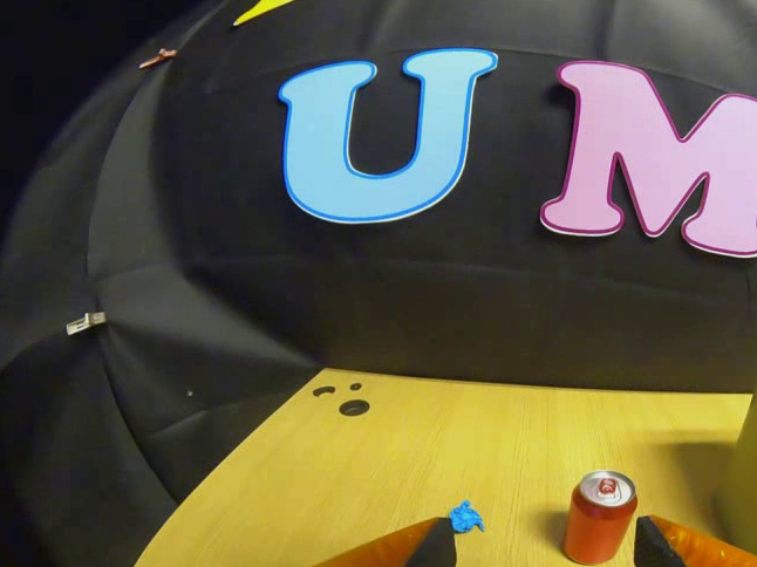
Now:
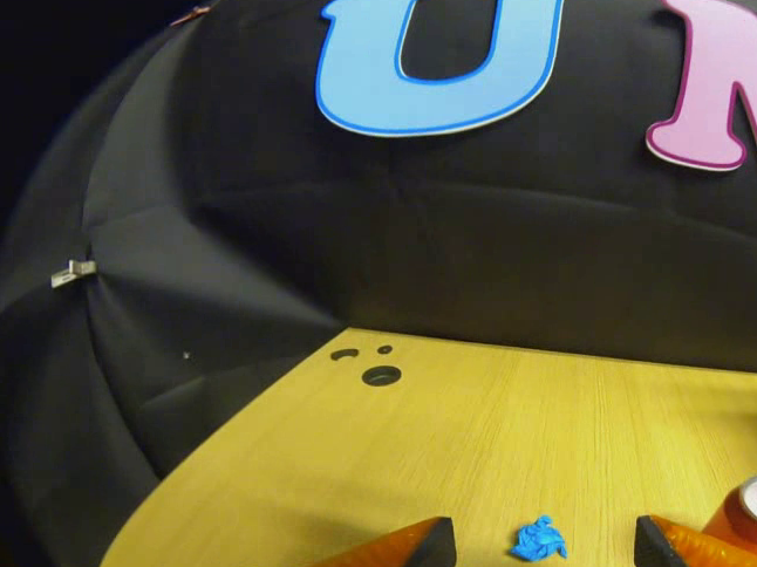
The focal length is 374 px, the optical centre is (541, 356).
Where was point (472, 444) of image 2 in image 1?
[421, 456]
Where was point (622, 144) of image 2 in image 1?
[524, 218]
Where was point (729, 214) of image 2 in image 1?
[615, 269]
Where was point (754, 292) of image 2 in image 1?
[645, 327]
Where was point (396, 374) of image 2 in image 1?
[366, 406]
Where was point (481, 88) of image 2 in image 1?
[411, 181]
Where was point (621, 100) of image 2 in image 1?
[523, 176]
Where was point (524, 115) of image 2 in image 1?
[444, 202]
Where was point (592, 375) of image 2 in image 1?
[517, 401]
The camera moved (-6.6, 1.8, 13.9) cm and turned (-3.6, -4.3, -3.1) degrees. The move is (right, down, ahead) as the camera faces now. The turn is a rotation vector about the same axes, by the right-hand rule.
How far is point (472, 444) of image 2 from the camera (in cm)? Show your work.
Match in image 1: (421, 456)
Lens distortion: too large to triangulate
Depth by eye: about 36.8 cm
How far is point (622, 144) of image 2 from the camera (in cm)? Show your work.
Match in image 1: (524, 218)
Lens distortion: too large to triangulate
Depth by eye: about 34.9 cm
